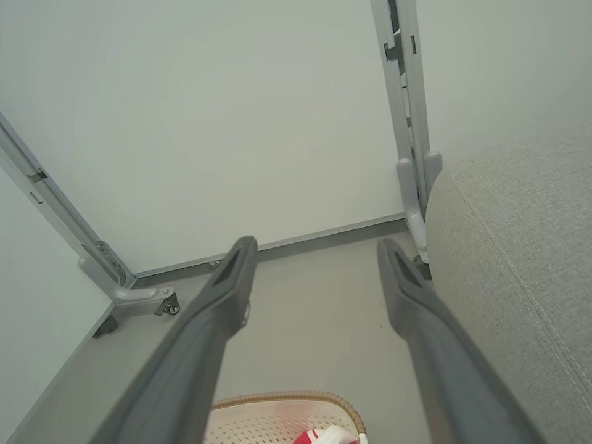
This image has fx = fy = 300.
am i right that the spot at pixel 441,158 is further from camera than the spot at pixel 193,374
Yes.
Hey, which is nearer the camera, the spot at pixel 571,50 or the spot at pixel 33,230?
The spot at pixel 571,50.
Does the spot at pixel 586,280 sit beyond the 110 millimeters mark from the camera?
Yes.
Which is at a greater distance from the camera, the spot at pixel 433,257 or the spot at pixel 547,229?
The spot at pixel 433,257.
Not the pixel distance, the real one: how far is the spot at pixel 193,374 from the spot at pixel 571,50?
917 millimeters.
